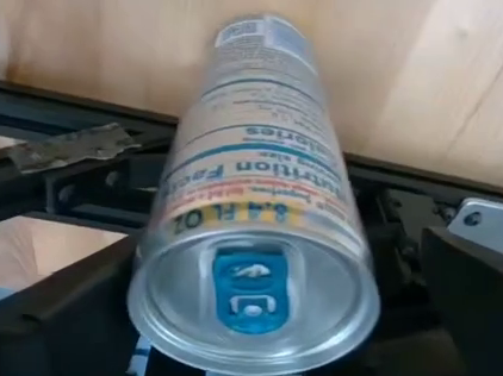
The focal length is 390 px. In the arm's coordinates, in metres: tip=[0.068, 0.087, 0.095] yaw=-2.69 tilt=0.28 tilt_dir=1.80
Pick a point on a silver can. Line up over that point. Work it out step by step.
Silver can: pixel (254, 302)
Going straight down, the gripper lands at: (293, 248)
Gap right in the picture ≈ -0.009 m
Gap up in the picture ≈ 0.011 m (as if seen from straight overhead; perspective puts the point's pixel below the landing spot)
Picture right, in the arm's axes = (cos(yaw), sin(yaw)) = (cos(-2.69), sin(-2.69)) = (-0.900, -0.436)
Picture up, in the arm's axes = (-sin(yaw), cos(yaw)) = (0.436, -0.900)
Move = gap right * picture right + gap up * picture up = -0.009 * (-0.900, -0.436) + 0.011 * (0.436, -0.900) = (0.013, -0.006) m
New position = tip + move = (0.068, 0.087) + (0.013, -0.006) = (0.081, 0.081) m
Length of the move = sqrt(0.013^2 + (-0.006)^2) = 0.014 m
Lined up to begin with (within 0.02 m)? 0.014 < 0.02, so yes
